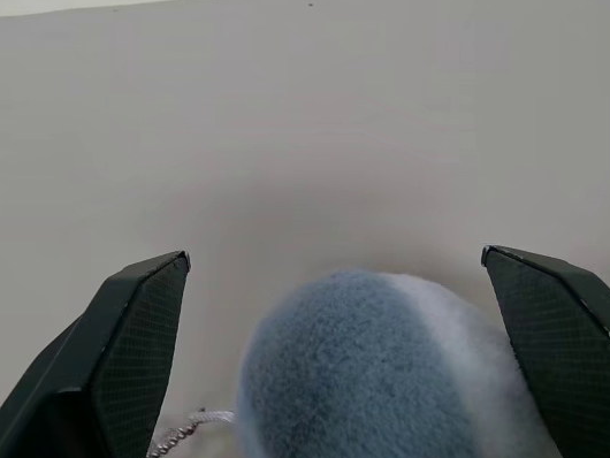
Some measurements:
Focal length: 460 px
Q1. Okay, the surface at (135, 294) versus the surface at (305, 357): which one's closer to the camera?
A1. The surface at (135, 294), I think.

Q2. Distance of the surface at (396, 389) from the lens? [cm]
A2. Close to 9.0 centimeters.

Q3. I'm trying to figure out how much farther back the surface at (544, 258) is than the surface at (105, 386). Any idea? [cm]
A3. My estimate is 2.8 centimeters.

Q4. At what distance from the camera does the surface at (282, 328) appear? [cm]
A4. Somewhere near 10.6 centimeters.

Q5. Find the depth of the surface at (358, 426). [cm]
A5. It's 8.8 centimeters away.

